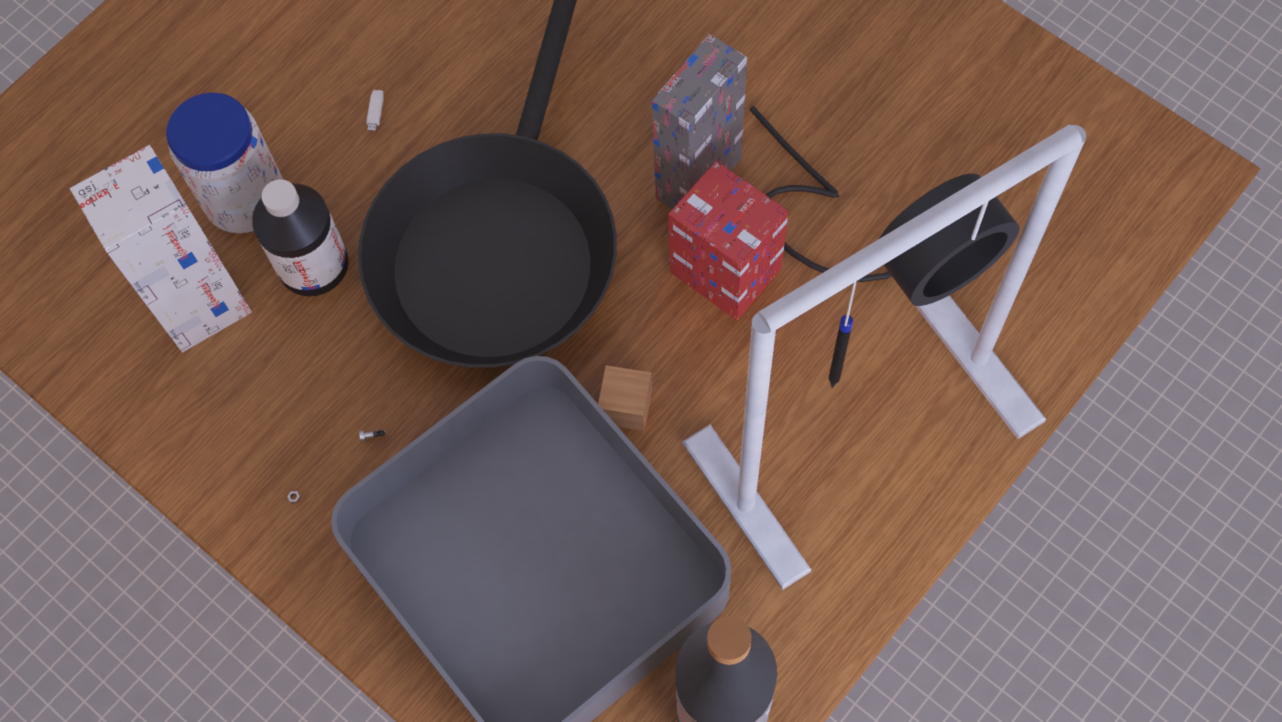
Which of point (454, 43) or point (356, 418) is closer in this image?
point (356, 418)

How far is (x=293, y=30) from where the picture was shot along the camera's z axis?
5.489ft

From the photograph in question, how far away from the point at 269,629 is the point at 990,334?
1291mm

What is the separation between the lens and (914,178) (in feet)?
5.22

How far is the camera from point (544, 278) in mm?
1557

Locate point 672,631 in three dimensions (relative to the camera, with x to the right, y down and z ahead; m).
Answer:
(0.026, 0.224, 1.366)

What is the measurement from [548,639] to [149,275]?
0.46m

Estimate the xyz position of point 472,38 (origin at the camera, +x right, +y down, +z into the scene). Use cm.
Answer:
(-17.0, -32.4, 166.3)

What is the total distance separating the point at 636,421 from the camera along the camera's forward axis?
147.9 cm

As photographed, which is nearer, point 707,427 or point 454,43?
point 707,427

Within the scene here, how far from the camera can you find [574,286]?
155.3cm

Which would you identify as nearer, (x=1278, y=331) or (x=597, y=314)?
(x=597, y=314)

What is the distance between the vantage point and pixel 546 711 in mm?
1406

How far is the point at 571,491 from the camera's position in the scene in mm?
1479

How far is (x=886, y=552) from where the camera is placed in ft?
4.77

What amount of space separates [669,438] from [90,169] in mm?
634

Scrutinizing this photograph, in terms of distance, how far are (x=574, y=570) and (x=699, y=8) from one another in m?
0.59
